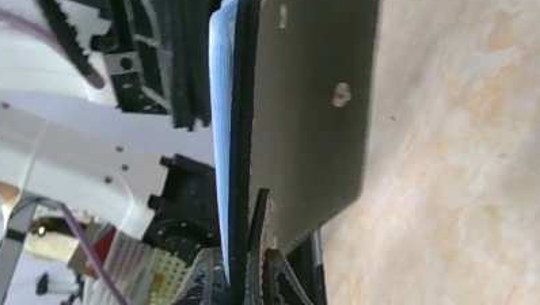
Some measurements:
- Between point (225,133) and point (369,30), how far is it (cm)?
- 7.1cm
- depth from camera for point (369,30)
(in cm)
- 16.5cm
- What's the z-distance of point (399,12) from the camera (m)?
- 0.548m
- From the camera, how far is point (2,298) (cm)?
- 88.8cm
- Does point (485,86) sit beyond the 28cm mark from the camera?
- yes
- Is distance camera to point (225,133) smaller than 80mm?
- no
